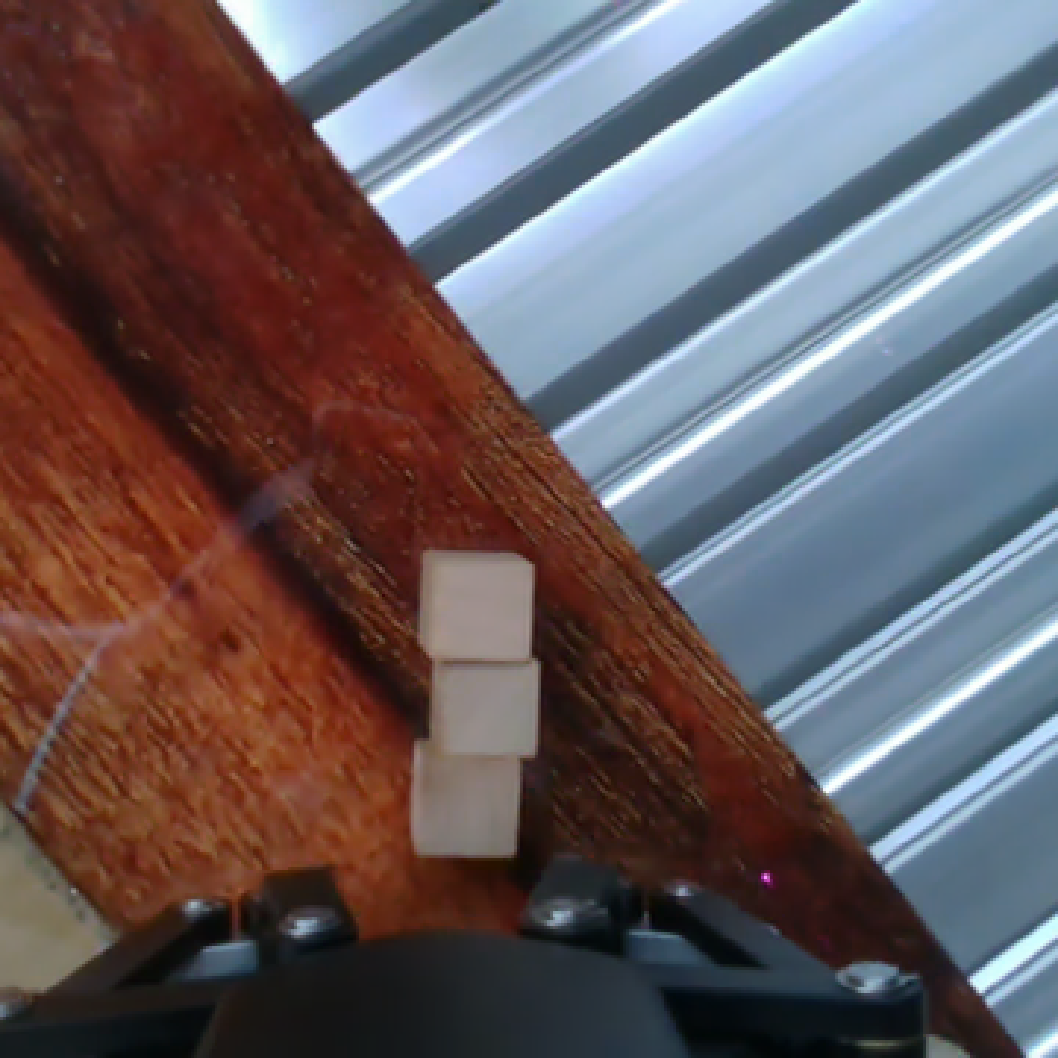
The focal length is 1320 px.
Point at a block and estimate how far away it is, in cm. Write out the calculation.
Position in the image: (474, 583)
Edge pixels: (421, 605), (533, 605)
Apparent size = 533 - 421 = 112 px
Real size ≈ 2.2 cm
Distance from the camera = focal length · real size / apparent size = 1320 · 2.2 / 112 = 25.9 cm
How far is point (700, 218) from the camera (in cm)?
28.1
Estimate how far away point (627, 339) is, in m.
0.280
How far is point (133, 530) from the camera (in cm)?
26.9
